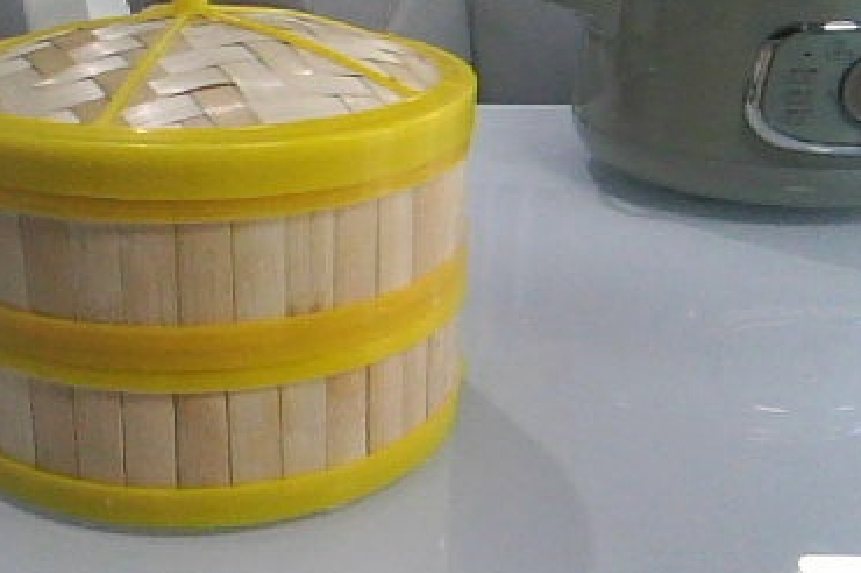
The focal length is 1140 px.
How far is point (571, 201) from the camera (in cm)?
73.8
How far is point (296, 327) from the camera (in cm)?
38.0
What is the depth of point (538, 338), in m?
0.548
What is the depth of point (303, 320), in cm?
38.0
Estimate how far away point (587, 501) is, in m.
0.423
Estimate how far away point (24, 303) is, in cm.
38.3
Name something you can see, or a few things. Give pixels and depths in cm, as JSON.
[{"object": "woven bamboo steamer lid", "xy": [189, 101], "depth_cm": 37.8}, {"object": "green electric cooking pot", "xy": [806, 50], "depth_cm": 62.8}]
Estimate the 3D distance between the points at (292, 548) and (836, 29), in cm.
44.6
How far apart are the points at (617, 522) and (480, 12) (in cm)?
76.6
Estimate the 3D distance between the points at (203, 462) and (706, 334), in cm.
28.7
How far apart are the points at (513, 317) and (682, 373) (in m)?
0.089
